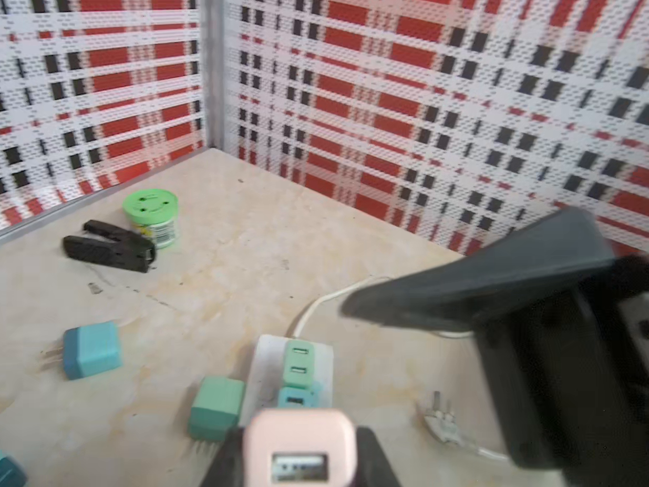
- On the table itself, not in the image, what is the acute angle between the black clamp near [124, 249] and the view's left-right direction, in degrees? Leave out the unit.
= 4
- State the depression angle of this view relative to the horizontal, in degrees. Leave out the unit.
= 36
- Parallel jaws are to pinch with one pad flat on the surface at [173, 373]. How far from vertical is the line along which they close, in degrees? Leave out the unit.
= 0
